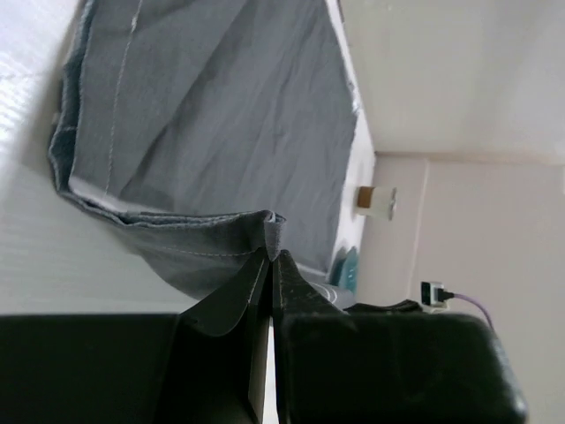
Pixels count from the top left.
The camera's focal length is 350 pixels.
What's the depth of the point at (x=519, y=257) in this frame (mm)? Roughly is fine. Approx. 863 millimeters.
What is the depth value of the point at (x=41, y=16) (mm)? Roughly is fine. Approx. 138 millimeters.
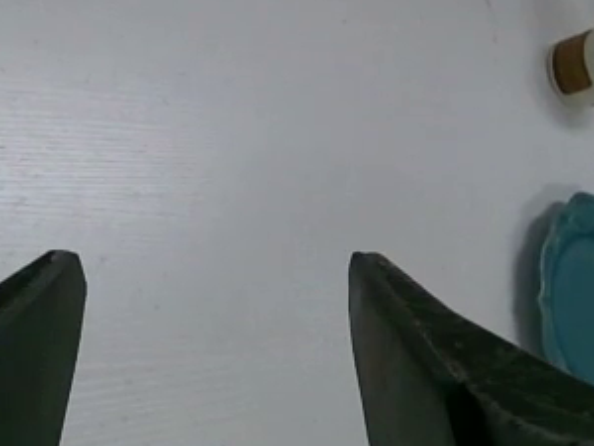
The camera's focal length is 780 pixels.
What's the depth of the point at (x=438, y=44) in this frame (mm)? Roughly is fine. Approx. 622 millimeters.
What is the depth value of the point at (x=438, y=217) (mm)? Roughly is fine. Approx. 586 millimeters.
